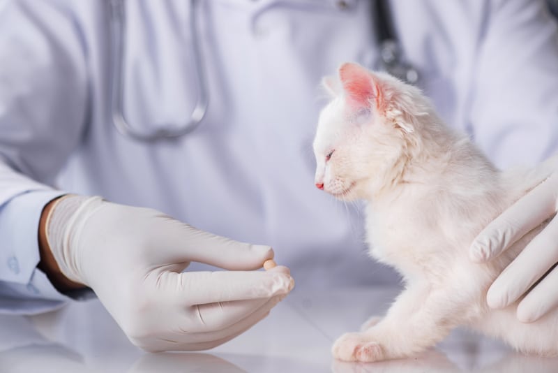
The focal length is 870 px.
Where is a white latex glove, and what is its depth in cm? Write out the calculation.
Pixel: (158, 277)
Edges: (47, 231), (267, 313)
Size in pixels = √((267 - 47)² + (313 - 231)²) = 235 px
Actual size ≈ 15.5 cm
Depth = focal length · actual size / size in pixels = 870 · 15.5 / 235 = 57.4 cm
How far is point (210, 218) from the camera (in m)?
0.817
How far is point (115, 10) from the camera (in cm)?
81.2
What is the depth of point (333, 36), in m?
0.849
